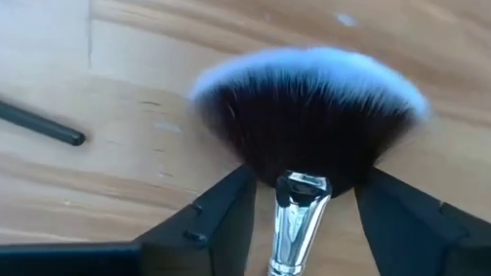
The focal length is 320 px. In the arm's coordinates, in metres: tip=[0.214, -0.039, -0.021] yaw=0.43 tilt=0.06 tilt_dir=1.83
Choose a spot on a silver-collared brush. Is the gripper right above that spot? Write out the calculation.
Silver-collared brush: pixel (308, 109)
Going straight down, the gripper lands at: (312, 175)
Offset right in the picture ≈ -0.003 m
Offset up in the picture ≈ 0.028 m
Picture right, in the arm's axes = (cos(yaw), sin(yaw)) = (cos(0.43), sin(0.43)) = (0.909, 0.417)
Picture up, in the arm's axes = (-sin(yaw), cos(yaw)) = (-0.417, 0.909)
Move = offset right × picture right + offset up × picture up = -0.003 × (0.909, 0.417) + 0.028 × (-0.417, 0.909) = (-0.014, 0.024) m
New position = tip + move = (0.214, -0.039) + (-0.014, 0.024) = (0.200, -0.015) m
Distance to move = √((-0.014)² + 0.024²) = 0.028 m
Lined up (within 0.02 m)? 0.028 ≥ 0.02, so no
